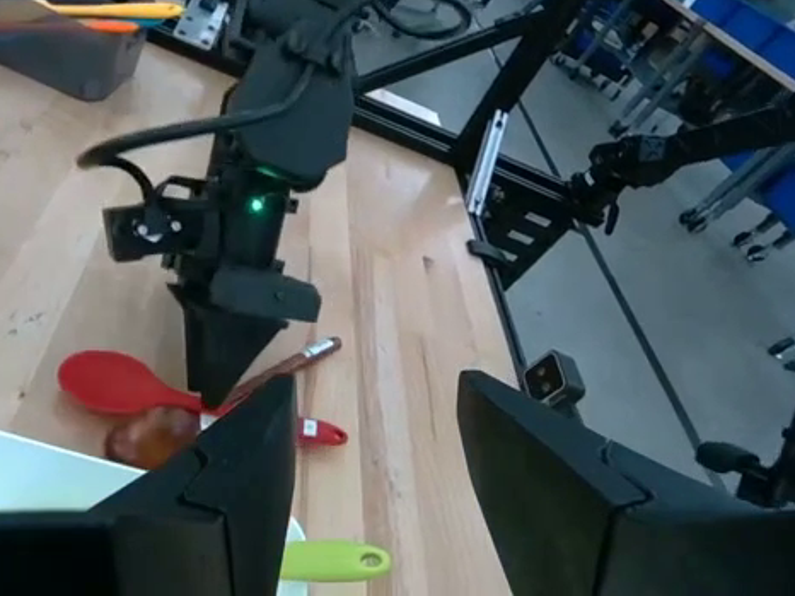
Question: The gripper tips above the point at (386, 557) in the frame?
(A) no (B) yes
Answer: B

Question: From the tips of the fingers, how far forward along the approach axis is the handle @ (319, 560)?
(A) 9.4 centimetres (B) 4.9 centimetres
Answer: A

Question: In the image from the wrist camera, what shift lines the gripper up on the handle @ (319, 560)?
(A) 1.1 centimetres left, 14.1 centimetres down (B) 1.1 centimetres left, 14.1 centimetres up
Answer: A

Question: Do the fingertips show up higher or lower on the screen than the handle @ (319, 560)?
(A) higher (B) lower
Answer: A

